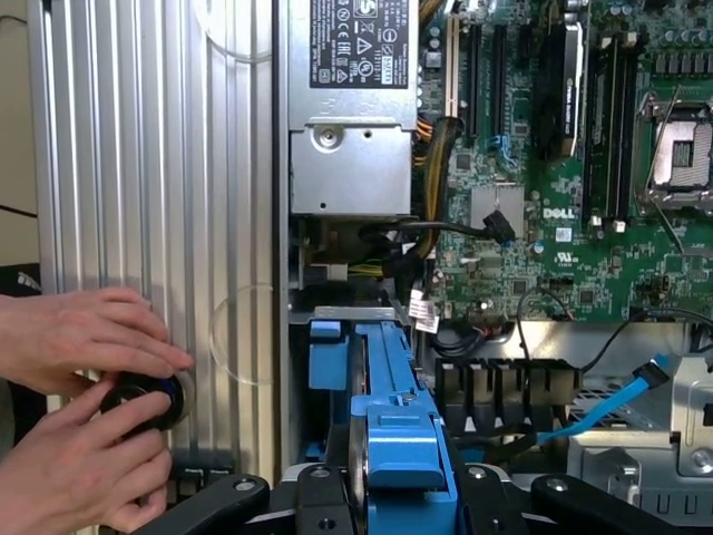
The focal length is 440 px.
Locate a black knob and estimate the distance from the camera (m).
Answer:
(166, 415), 0.380 m

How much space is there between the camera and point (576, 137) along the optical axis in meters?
0.30

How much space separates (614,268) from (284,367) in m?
0.30

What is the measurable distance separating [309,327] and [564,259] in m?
0.25

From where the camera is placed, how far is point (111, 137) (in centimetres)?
40.1

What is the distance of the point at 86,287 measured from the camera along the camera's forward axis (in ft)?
1.35

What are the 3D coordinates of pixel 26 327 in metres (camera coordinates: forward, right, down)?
(0.332, -0.252, 0.042)

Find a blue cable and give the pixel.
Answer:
[614, 406]

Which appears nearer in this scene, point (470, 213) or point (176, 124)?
point (470, 213)

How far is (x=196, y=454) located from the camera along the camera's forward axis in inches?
16.57

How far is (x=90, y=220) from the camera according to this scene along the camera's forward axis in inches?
16.01

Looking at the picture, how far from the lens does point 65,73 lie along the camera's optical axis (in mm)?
396

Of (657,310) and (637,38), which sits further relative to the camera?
(657,310)

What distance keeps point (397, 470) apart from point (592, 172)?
13.58 inches

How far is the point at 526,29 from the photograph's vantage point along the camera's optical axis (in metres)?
0.36

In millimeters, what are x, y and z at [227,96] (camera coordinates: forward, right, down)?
(395, -116, -160)

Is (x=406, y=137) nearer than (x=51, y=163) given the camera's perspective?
Yes

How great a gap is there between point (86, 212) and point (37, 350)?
13.8cm

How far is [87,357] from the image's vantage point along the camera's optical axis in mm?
339
